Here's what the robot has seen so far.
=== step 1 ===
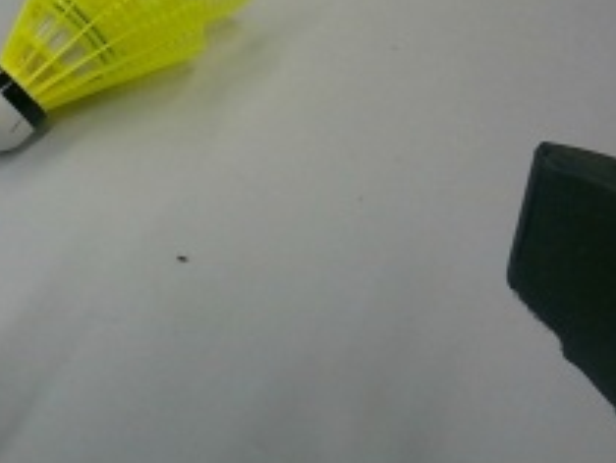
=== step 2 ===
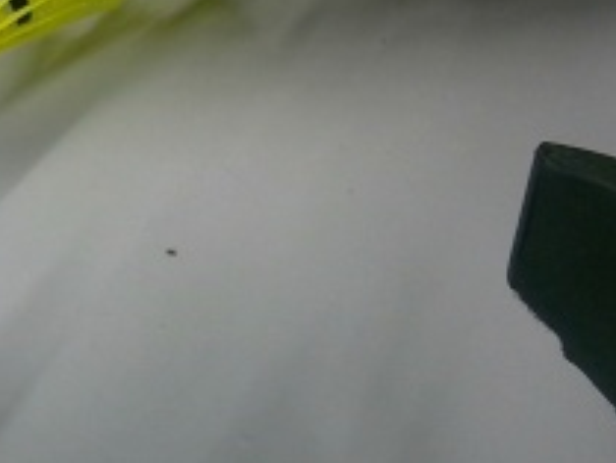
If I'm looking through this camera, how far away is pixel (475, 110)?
~0.213 m
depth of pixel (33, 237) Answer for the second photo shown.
~0.176 m
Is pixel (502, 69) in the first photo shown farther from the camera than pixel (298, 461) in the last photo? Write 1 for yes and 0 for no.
1
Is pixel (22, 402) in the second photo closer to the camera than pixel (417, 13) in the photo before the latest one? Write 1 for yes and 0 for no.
1
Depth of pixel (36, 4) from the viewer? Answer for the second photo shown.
~0.187 m
